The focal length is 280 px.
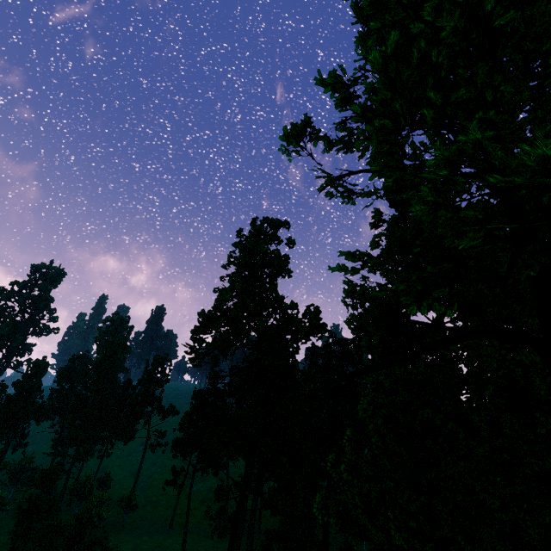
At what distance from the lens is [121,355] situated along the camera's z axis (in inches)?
3044

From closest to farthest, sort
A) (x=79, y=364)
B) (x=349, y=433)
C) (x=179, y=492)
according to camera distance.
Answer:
1. (x=349, y=433)
2. (x=179, y=492)
3. (x=79, y=364)

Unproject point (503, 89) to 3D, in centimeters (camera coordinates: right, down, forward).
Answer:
(380, -311, 460)

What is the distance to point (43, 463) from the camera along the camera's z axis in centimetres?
7350

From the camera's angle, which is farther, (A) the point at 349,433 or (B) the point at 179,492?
(B) the point at 179,492

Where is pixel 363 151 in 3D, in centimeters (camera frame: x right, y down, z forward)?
(240, -338, 750)

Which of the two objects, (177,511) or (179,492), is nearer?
(179,492)

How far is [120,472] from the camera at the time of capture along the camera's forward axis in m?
71.4

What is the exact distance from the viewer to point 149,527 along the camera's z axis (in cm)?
5019

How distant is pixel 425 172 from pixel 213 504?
77.3m

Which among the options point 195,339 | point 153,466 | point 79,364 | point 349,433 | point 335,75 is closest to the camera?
point 335,75

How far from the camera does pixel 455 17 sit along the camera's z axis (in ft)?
14.2

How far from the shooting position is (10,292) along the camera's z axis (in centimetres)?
7975

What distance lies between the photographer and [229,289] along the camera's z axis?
130 ft

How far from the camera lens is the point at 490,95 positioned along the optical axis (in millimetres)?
4723

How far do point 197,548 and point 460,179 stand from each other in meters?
62.7

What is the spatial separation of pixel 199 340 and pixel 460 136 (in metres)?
34.7

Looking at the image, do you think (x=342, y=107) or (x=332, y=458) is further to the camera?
(x=332, y=458)

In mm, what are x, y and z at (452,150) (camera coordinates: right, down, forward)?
(2323, -1645, 3617)

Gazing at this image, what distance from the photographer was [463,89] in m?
4.27

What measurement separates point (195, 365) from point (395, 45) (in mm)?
38228

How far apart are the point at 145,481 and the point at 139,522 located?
1665 centimetres

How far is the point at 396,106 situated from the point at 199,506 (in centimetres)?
7840
